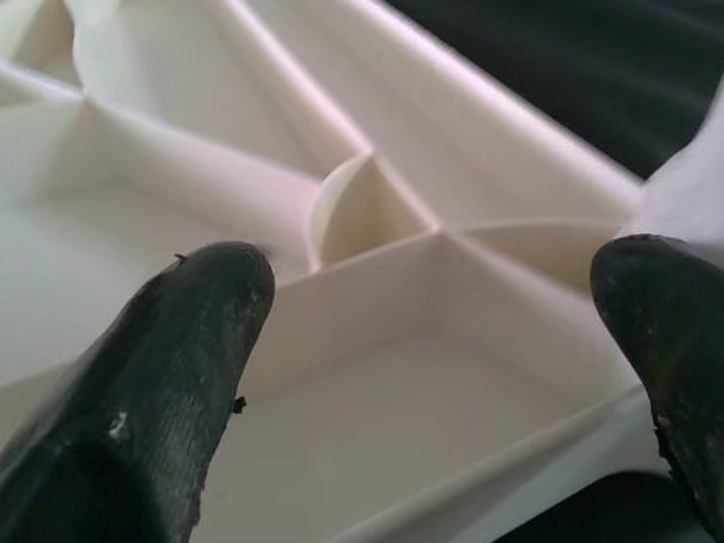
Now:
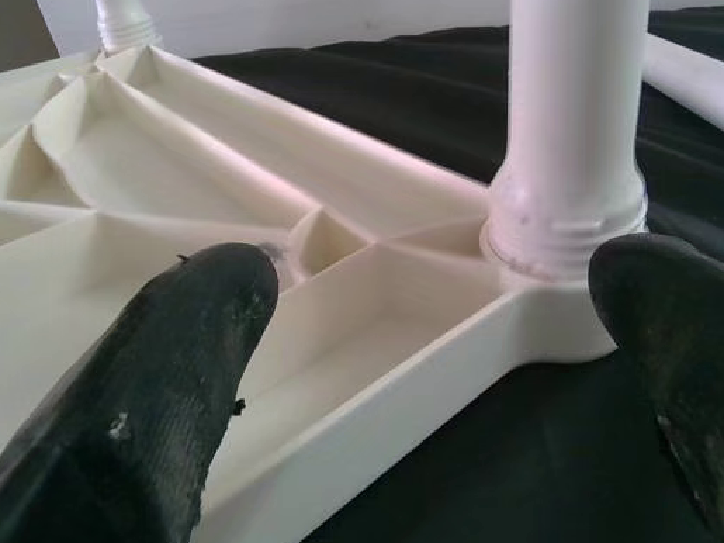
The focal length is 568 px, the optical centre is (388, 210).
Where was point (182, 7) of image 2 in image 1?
out of view
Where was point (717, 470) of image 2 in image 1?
on the gripper
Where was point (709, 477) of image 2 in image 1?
on the gripper
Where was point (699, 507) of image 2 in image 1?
on the gripper
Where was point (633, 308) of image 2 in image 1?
on the gripper
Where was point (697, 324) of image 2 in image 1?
on the gripper
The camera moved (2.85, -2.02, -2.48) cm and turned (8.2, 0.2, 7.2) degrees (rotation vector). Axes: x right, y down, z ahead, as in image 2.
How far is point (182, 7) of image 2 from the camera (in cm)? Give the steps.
In image 1: out of view, so can't triangulate
Depth ≈ 54.2 cm
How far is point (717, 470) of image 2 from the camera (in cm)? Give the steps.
In image 1: it moves with the camera, so can't triangulate
Depth ≈ 6.7 cm
